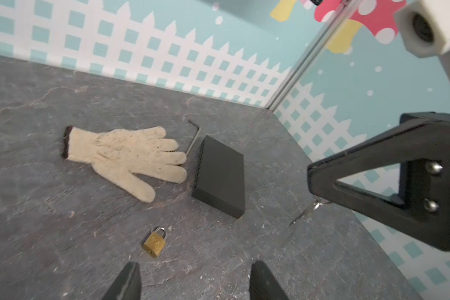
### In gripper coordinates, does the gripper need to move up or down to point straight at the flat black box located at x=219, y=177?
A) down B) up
A

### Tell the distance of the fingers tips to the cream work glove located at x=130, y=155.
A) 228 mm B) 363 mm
B

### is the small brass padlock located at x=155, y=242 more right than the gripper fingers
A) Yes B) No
B

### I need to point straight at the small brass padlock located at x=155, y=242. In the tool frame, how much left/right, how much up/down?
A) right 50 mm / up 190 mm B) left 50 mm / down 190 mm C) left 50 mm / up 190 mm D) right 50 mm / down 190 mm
B

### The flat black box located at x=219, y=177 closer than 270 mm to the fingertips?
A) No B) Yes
A

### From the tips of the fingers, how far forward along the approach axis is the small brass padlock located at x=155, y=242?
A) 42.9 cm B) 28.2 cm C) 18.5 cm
C

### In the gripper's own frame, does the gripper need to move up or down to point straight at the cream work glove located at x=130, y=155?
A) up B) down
B

